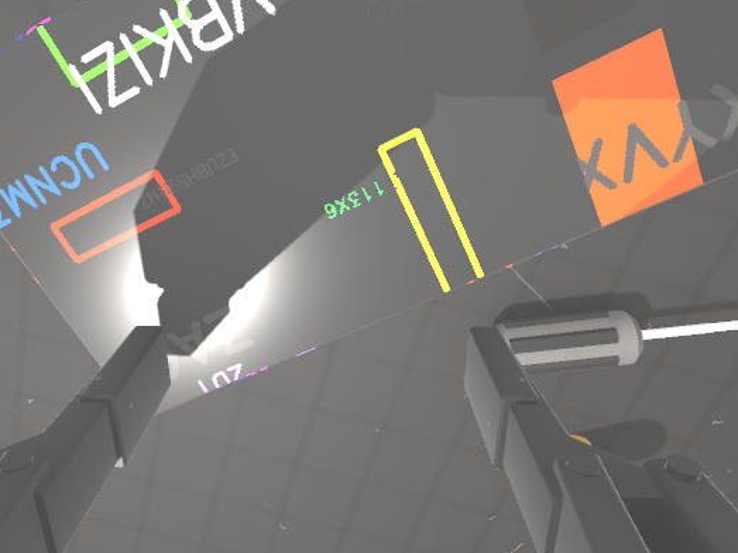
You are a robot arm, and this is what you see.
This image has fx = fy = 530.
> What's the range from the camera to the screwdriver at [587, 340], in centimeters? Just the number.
20.1
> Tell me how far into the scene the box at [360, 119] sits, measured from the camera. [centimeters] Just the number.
11.6
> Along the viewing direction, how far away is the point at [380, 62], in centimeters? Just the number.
11.1
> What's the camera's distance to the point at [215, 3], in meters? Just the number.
0.107
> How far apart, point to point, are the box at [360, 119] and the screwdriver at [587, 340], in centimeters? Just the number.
13.1
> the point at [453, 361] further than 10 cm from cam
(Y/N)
Y
